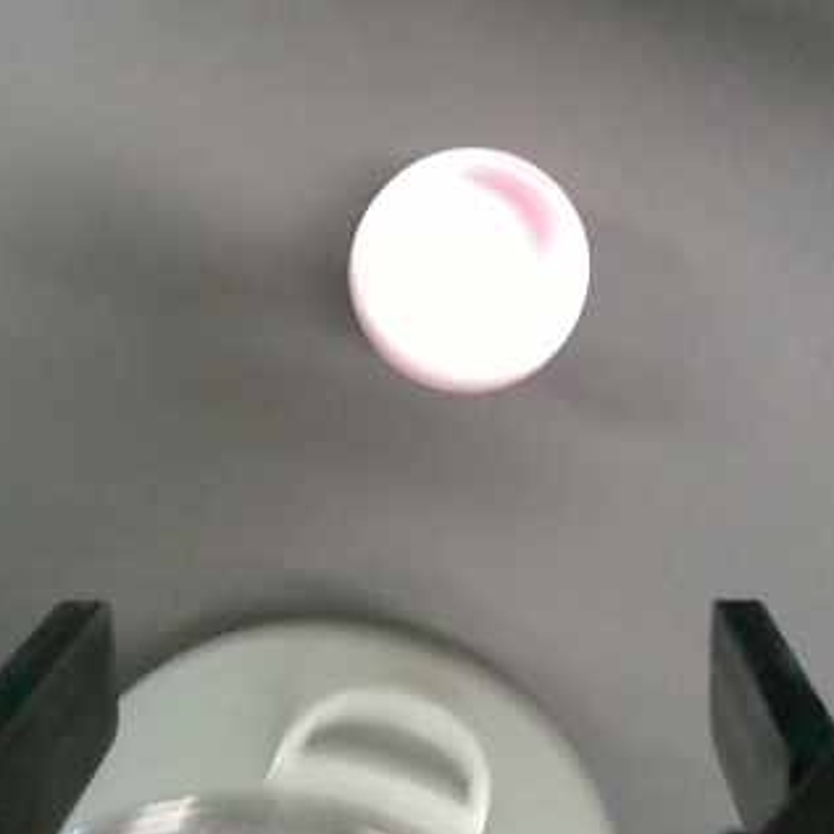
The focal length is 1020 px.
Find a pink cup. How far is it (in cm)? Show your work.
Pixel: (472, 272)
Opposite edges: (391, 364), (547, 176)
Apparent span = √((547 − 391)² + (364 − 176)²) = 244 px
Real span ≈ 9.1 cm
Distance = focal length × real span ÷ apparent span = 1020 × 9.1 ÷ 244 = 38.0 cm
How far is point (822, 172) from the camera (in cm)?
40.4
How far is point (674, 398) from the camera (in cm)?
42.0
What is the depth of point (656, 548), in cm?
42.9
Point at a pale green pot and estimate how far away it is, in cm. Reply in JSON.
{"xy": [361, 777], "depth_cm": 32.8}
